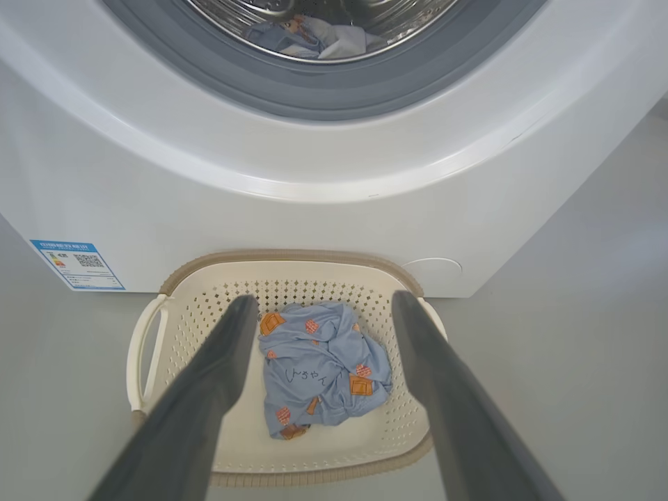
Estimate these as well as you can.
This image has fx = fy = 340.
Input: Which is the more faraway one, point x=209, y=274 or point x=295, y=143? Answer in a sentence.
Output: Measured from the camera, the farther of point x=209, y=274 and point x=295, y=143 is point x=209, y=274.
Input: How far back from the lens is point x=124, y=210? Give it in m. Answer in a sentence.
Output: The camera depth at point x=124, y=210 is 0.32 m.
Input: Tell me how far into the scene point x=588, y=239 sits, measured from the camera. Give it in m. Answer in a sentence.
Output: Relative to the camera, point x=588, y=239 sits at a depth of 0.70 m.
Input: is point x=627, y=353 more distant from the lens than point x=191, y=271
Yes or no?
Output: yes
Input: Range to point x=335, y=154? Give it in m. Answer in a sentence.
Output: The distance between the lens and point x=335, y=154 is 0.31 m.
